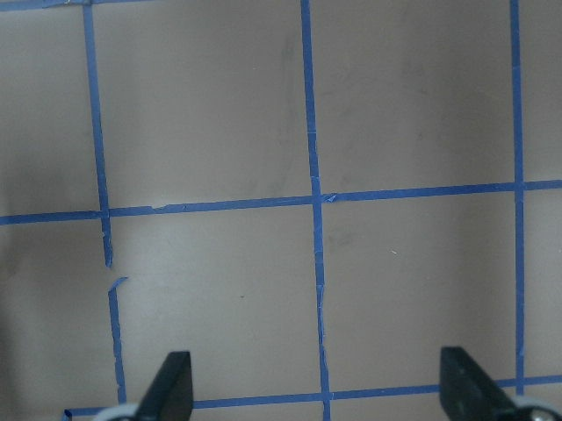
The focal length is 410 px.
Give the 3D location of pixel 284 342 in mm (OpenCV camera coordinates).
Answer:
(3, 155, 484)

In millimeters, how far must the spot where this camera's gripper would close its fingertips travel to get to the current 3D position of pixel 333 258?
320

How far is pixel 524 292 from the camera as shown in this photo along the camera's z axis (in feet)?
1.587

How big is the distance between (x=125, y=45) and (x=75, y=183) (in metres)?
0.166

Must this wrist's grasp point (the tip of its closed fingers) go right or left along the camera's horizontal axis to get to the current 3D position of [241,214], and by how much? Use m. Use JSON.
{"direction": "left", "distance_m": 0.059}

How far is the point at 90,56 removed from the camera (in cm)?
45.3

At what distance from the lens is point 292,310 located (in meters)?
0.481

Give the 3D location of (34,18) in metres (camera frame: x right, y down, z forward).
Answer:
(-0.274, -0.214, 0.448)

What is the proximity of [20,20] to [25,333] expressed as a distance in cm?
35.8

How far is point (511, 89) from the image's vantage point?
46.3cm

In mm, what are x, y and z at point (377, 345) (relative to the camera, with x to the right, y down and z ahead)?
(113, 159, 487)

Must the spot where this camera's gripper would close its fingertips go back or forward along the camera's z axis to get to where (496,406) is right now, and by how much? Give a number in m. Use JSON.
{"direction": "back", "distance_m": 0.052}

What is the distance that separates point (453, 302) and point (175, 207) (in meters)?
0.346

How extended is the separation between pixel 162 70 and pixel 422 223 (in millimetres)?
344

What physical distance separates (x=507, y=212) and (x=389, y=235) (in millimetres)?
140

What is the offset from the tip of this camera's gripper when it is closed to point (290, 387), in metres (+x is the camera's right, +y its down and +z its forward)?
(-0.003, 0.153, 0.329)

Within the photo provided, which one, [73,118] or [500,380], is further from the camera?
[500,380]

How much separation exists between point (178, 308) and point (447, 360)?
1.275 feet

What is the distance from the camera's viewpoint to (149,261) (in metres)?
0.473

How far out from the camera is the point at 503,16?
1.493ft

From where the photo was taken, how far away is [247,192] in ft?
1.537

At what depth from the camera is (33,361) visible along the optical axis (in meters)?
0.481

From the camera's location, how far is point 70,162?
46.2cm
